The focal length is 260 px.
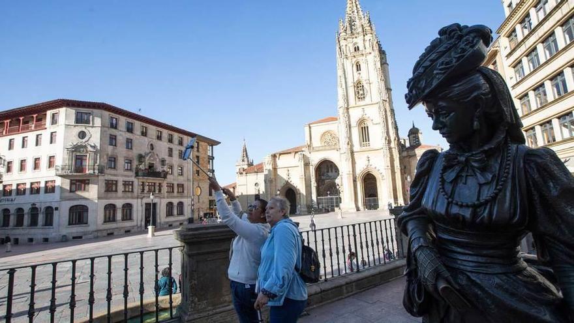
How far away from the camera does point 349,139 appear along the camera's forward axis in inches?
1529

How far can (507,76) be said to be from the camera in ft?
63.3

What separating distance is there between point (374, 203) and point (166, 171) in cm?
2943

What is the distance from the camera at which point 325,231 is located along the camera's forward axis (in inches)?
699

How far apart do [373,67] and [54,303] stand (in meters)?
43.7

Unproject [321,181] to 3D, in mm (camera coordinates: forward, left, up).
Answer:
(43969, -5992, -3472)

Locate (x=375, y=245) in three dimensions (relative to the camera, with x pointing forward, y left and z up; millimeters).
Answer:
(11516, -3975, -3755)

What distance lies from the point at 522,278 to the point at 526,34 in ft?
76.1

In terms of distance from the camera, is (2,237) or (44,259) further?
(2,237)

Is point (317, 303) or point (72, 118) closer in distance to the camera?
point (317, 303)

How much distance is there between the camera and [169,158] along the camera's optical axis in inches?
1342

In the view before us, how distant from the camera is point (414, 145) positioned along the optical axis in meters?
44.0

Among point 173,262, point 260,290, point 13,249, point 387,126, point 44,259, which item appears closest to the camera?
point 260,290

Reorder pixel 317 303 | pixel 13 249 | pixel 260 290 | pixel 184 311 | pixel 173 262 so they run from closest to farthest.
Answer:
pixel 260 290, pixel 184 311, pixel 317 303, pixel 173 262, pixel 13 249

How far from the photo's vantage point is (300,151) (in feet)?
150

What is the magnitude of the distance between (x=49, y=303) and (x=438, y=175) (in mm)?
8789

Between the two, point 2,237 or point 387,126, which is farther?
point 387,126

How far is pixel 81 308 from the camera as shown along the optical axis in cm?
541

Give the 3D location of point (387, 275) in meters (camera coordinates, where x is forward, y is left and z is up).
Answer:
(4.71, -1.84, -2.10)

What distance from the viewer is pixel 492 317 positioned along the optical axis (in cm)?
113

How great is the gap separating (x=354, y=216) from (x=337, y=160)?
1561 centimetres

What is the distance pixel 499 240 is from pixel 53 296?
3.90 m

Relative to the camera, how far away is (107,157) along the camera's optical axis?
1050 inches
